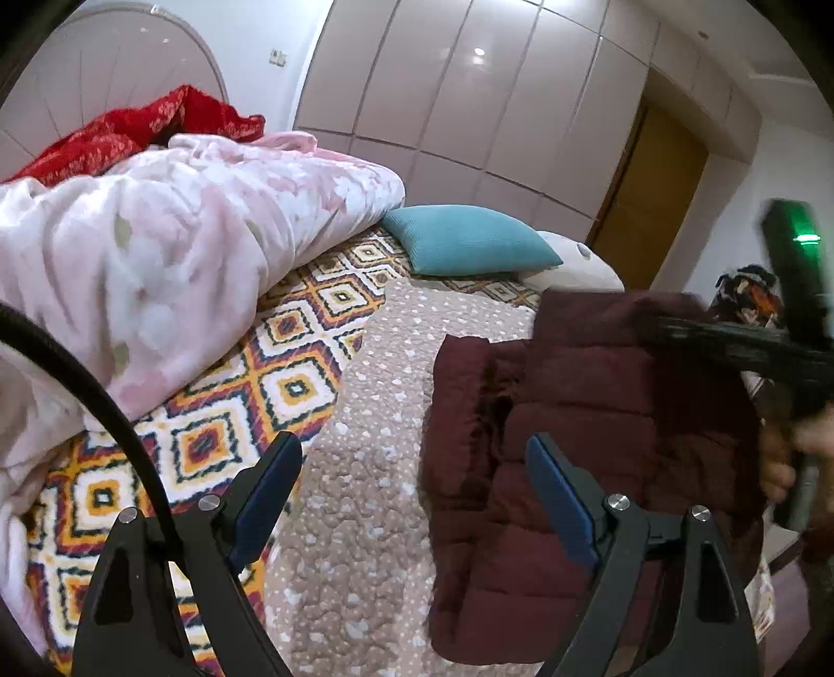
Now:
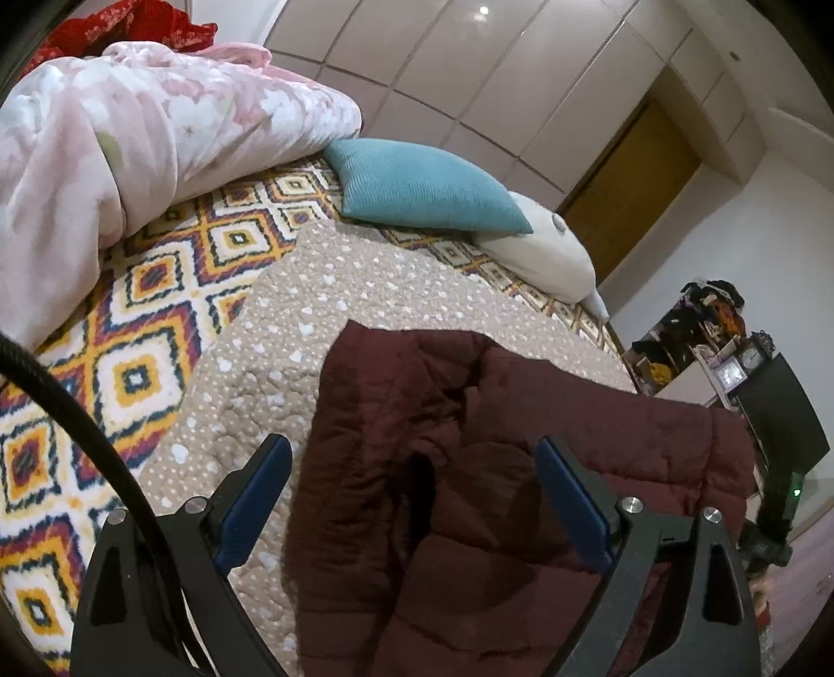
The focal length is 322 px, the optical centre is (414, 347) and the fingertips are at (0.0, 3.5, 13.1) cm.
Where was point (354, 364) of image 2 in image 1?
[452, 362]
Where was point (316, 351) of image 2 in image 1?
[420, 365]
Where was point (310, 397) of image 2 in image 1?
[422, 393]
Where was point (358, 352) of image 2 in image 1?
[454, 354]
